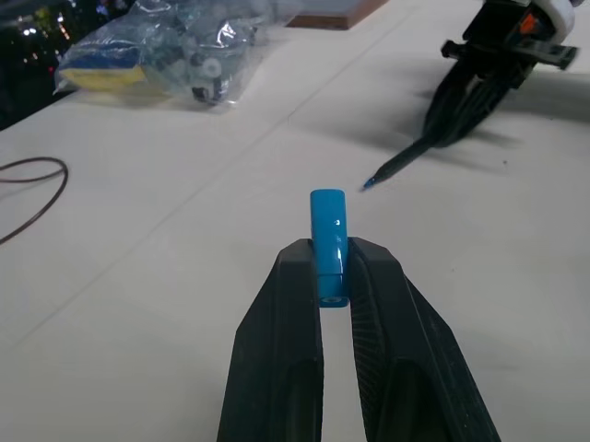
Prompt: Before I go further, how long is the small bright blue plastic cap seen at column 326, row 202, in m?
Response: 0.032 meters

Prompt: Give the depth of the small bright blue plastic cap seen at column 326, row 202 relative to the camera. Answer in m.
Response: 0.100 meters

